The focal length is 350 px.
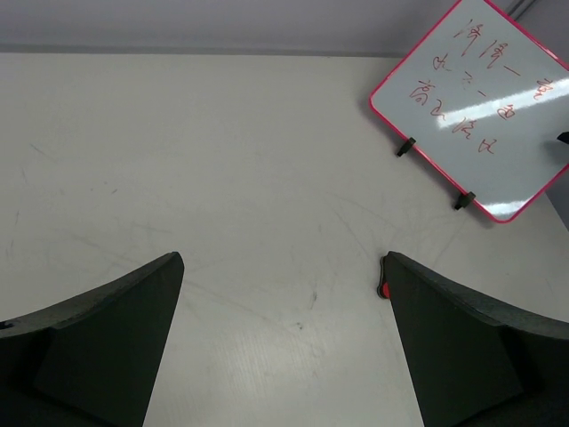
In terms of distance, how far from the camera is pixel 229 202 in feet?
1.71

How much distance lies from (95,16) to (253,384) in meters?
0.58

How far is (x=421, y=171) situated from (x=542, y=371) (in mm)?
652

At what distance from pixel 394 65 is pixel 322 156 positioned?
13.22 inches

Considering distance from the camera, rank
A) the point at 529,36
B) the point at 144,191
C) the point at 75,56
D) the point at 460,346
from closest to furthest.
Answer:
the point at 460,346
the point at 144,191
the point at 75,56
the point at 529,36

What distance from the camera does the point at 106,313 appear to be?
0.09m

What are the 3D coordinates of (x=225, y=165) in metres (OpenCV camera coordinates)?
(-0.095, -0.083, 0.543)

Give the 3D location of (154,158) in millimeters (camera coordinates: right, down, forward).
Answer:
(-195, -89, 513)

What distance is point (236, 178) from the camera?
54.0cm

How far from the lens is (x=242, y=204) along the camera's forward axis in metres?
0.53

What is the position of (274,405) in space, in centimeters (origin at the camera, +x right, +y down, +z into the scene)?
(-1.5, 23.0, 42.9)

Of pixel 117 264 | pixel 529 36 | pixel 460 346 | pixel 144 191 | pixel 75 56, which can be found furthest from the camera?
pixel 529 36

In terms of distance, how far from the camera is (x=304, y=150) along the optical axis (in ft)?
1.97

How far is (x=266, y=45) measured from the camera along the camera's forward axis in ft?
2.21

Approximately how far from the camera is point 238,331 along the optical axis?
17.74 inches

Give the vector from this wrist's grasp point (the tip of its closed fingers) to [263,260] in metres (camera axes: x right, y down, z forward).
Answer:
(-0.031, 0.041, 0.350)

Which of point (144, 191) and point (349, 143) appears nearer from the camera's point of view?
point (144, 191)

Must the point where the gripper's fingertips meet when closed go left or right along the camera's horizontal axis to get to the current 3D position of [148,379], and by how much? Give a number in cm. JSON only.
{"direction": "left", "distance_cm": 4.4}

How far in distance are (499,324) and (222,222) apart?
45.2 centimetres

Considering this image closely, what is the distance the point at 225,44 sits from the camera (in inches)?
25.23

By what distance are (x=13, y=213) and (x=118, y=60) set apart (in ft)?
0.96

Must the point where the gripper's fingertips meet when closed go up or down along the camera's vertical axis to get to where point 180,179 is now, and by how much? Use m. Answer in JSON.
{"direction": "up", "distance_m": 0.076}

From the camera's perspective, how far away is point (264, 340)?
1.494ft

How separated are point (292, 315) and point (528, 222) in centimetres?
54.1

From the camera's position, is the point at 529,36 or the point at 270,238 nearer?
the point at 270,238

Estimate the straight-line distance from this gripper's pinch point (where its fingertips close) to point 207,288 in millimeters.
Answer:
336

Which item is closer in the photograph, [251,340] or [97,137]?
[251,340]
